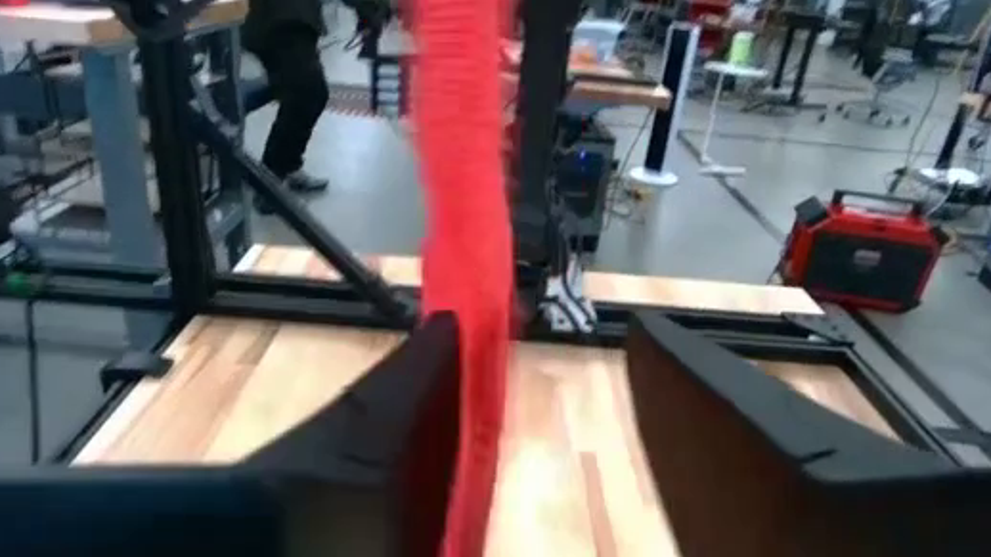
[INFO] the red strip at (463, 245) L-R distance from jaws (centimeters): left 1.5
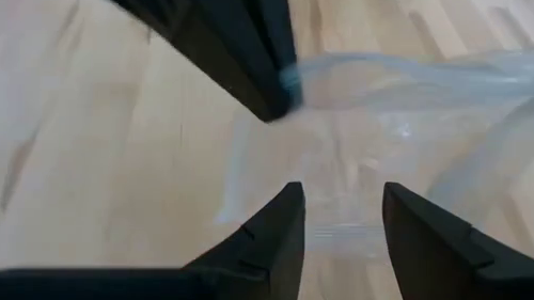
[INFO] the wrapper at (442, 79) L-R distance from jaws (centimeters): right 9.3
